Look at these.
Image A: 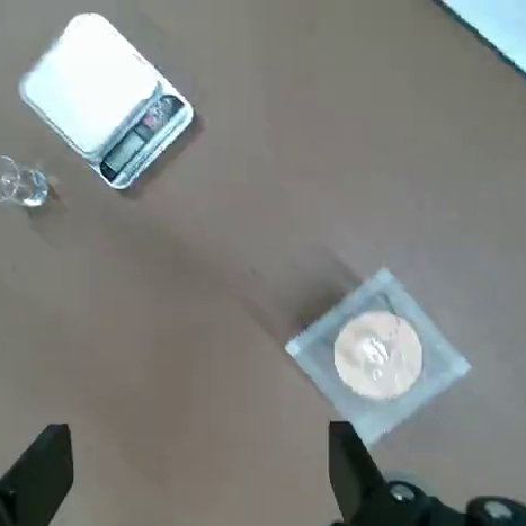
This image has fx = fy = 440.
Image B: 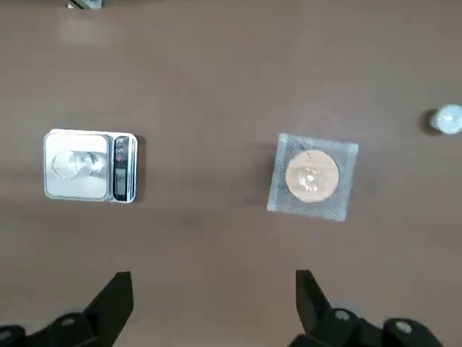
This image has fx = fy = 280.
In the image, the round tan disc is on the right.
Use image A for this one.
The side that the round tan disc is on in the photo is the right.
